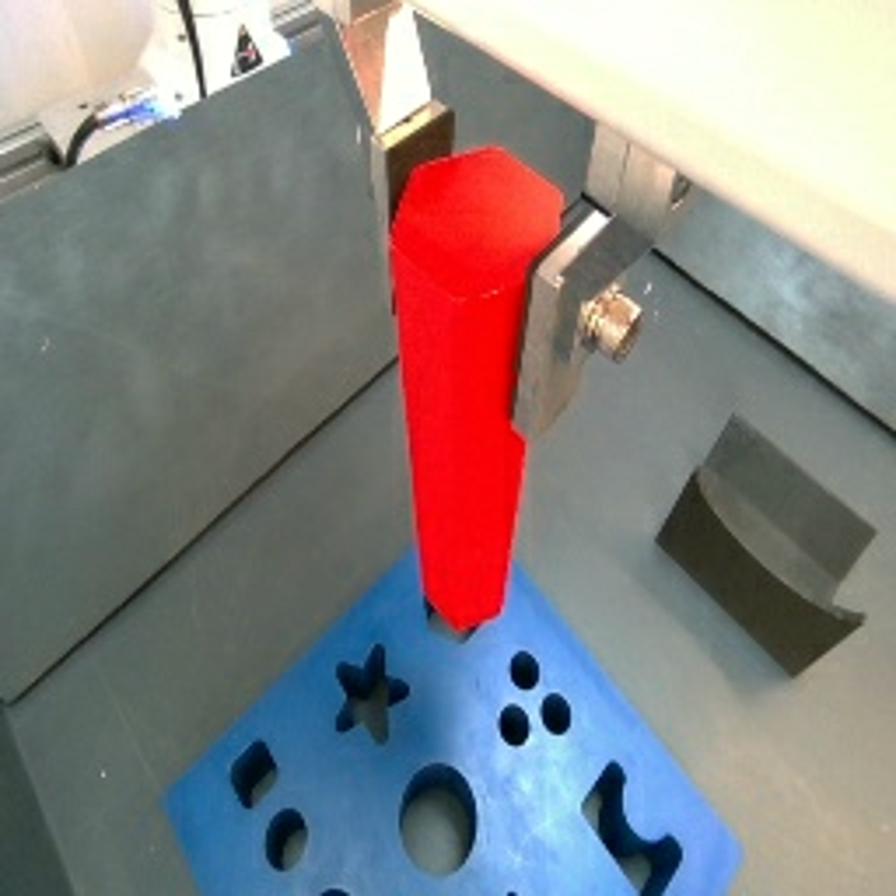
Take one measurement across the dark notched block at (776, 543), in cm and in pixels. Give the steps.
Actual span ≈ 11.2 cm
Edges: (725, 606), (823, 488)
Apparent span = √((823 - 725)² + (606 - 488)²) = 153 px
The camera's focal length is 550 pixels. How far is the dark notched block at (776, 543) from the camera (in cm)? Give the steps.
Distance = focal length × actual span / apparent span = 550 × 11.2 / 153 = 40.3 cm
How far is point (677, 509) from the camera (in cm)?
40.9
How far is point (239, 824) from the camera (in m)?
0.297
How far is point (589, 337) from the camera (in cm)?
12.7
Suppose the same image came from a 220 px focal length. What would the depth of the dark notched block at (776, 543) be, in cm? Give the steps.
Distance = focal length × actual span / apparent span = 220 × 11.2 / 153 = 16.1 cm
